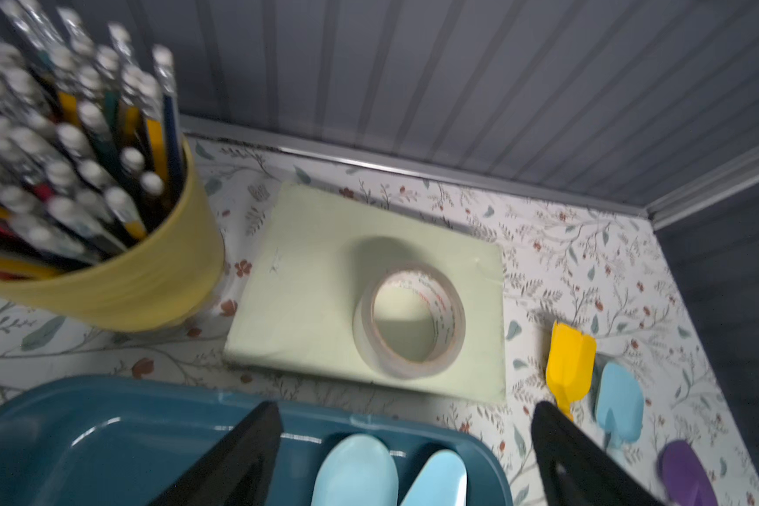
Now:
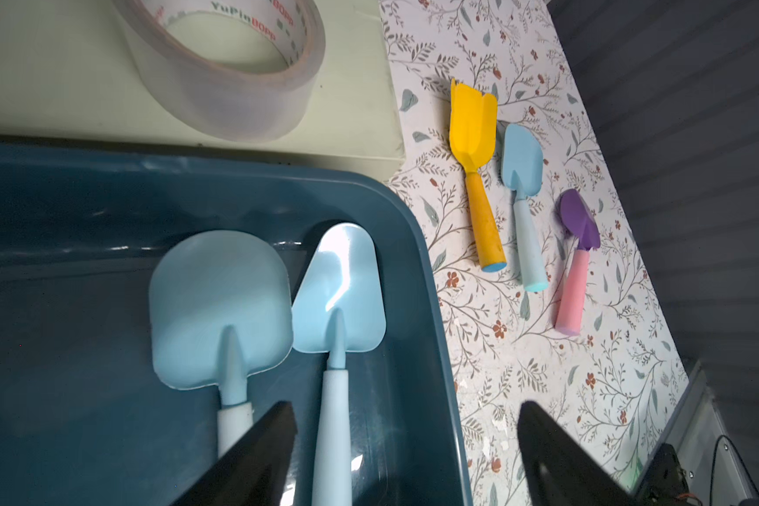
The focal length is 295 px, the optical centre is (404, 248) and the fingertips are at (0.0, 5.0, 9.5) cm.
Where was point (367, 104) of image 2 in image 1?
[482, 354]
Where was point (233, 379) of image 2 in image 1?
out of view
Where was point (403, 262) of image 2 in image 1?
[488, 503]
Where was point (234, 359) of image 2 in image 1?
out of view
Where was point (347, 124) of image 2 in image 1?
[465, 369]
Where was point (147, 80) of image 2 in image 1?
[358, 343]
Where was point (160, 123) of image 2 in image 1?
[356, 366]
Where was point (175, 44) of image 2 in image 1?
[383, 345]
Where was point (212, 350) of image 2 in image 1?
out of view
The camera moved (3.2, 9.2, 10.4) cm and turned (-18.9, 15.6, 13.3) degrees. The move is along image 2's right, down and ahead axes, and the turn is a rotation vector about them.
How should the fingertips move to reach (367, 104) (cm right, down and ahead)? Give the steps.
Same point in image 1: (482, 354)
Lens distortion: small, but non-square pixels can throw off triangulation
Estimated depth ~ 23.7 cm
Right of the camera ~ -3.0 cm
Down from the camera ~ -10.8 cm
From the fingertips = (right, down, depth) - fingertips = (-3.0, -10.8, 23.7) - (0.0, 5.0, 9.5) = (-3.0, -15.8, 14.2) cm
Between the fingers? no
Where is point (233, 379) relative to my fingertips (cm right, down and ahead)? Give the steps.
Same point in image 1: out of view, so can't triangulate
Estimated depth ~ 17.8 cm
Right of the camera ~ -10.3 cm
Down from the camera ~ 7.5 cm
From the fingertips = (right, down, depth) - fingertips = (-10.3, 7.5, 17.8) - (0.0, 5.0, 9.5) = (-10.3, 2.5, 8.3) cm
Between the fingers? no
